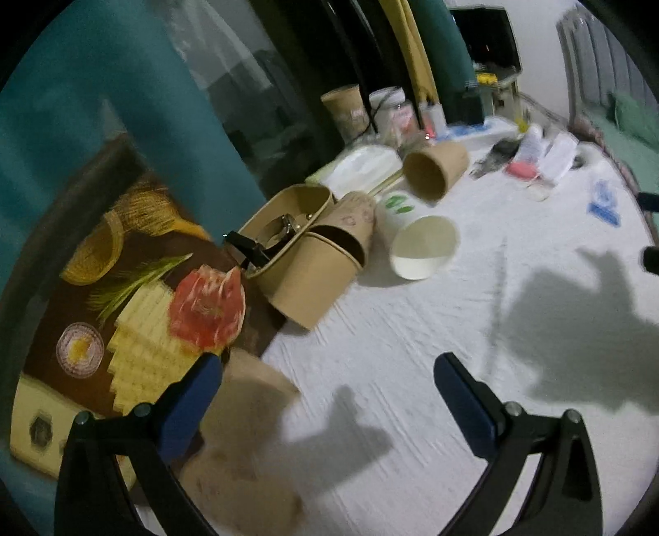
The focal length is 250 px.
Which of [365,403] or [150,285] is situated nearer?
[150,285]

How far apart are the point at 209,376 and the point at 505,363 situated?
215 millimetres

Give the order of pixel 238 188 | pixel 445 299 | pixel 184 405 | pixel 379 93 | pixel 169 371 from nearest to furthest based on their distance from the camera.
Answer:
pixel 184 405 < pixel 169 371 < pixel 445 299 < pixel 238 188 < pixel 379 93

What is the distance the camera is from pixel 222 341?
0.759 feet

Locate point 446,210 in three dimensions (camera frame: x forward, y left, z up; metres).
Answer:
(0.294, -0.156, 0.091)

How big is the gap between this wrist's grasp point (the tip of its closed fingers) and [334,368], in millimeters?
115

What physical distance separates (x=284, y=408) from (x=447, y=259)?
222 millimetres

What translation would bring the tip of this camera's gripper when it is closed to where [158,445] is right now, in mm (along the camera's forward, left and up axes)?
(-77, 53, -17)

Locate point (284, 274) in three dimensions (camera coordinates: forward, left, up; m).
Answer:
(0.266, 0.044, 0.006)

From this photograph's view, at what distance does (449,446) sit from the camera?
0.15 m

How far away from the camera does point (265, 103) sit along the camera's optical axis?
0.87m

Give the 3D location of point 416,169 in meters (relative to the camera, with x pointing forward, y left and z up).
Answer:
(0.306, -0.123, 0.151)

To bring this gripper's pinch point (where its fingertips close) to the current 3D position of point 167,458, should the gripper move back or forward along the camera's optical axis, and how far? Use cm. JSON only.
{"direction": "back", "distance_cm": 7.5}

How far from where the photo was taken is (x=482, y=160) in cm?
31.8

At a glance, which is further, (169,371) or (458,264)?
(458,264)

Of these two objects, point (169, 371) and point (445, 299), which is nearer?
point (169, 371)

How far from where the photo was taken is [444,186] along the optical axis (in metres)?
0.29

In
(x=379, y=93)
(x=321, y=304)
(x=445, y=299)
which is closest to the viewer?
(x=445, y=299)

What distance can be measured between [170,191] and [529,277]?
0.34 meters

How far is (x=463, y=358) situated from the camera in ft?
0.61

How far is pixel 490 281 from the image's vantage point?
214 millimetres

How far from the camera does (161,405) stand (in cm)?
6.7

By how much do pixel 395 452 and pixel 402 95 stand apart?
1.696 ft

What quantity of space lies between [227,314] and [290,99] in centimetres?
102.6

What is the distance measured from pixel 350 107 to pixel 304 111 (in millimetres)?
674

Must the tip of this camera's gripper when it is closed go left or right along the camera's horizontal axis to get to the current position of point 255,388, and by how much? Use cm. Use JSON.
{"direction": "left", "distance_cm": 5.7}

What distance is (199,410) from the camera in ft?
0.27
